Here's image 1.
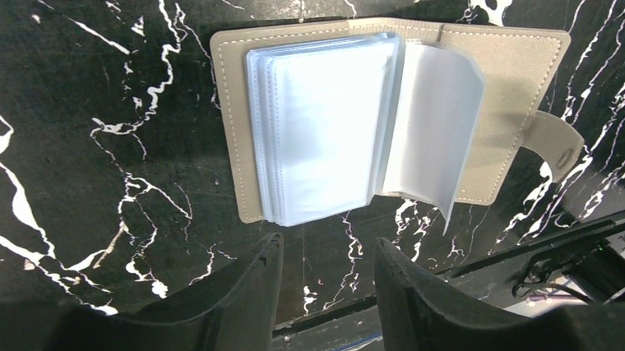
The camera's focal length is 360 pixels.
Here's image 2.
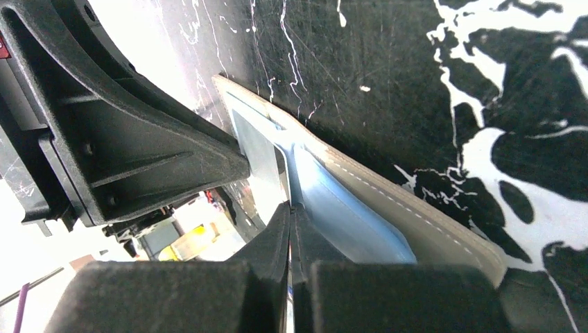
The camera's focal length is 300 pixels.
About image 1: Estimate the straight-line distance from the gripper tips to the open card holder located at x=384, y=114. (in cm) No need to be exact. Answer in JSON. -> {"answer_cm": 7}
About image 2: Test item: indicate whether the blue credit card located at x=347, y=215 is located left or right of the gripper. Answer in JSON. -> {"answer": "right"}
